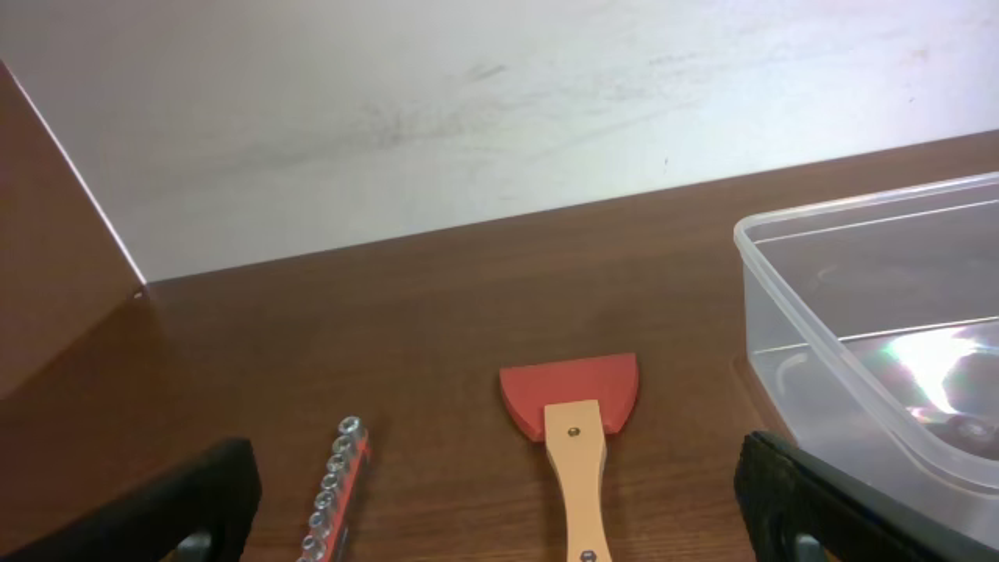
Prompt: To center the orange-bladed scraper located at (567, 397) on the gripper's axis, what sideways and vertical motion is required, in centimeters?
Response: 4.3 centimeters right / 14.1 centimeters down

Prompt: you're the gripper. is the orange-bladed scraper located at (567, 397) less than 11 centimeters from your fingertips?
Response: no

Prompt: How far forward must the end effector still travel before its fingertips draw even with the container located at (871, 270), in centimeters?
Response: 20.7 centimeters

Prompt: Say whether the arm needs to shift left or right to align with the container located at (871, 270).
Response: right

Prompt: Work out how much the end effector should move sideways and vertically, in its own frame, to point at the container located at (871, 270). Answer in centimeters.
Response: 22.6 centimeters right / 5.6 centimeters down

